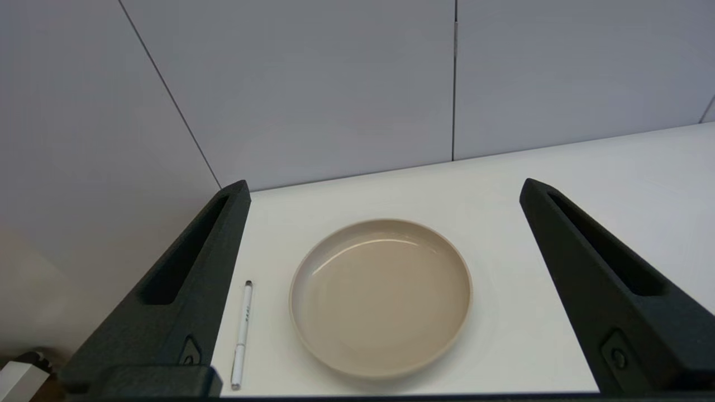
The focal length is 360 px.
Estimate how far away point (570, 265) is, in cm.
9.4
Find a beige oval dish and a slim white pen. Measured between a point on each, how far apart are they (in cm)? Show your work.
Beige oval dish: at (381, 297), depth ≈ 43.8 cm
Slim white pen: at (237, 373), depth ≈ 39.6 cm
Gap in the image plane ≈ 17.7 cm
Depth gap = 43.8 - 39.6 = 4.2 cm
Distance = √(gap in the image plane² + depth gap²) = √(17.7² + 4.2²) = 18.2 cm
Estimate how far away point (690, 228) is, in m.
0.45
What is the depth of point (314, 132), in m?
0.57
